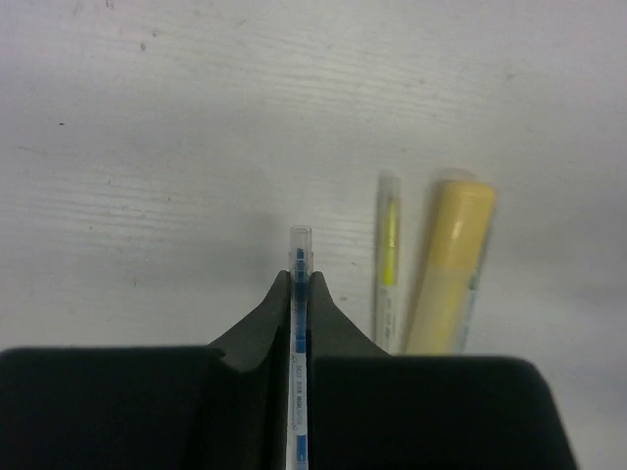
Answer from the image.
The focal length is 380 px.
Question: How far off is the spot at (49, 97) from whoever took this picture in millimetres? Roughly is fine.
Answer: 152 millimeters

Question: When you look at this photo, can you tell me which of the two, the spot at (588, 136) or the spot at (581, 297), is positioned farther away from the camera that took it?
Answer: the spot at (581, 297)

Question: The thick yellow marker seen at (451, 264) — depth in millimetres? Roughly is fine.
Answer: 184 millimeters

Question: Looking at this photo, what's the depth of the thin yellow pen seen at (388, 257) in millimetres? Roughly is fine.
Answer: 193 millimeters

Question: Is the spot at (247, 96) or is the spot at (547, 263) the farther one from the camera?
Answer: the spot at (547, 263)

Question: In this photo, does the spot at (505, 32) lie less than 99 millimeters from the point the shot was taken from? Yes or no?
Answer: no

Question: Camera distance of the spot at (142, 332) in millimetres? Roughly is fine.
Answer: 187 millimeters

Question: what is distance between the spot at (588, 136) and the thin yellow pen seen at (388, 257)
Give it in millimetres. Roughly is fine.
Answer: 119 millimeters

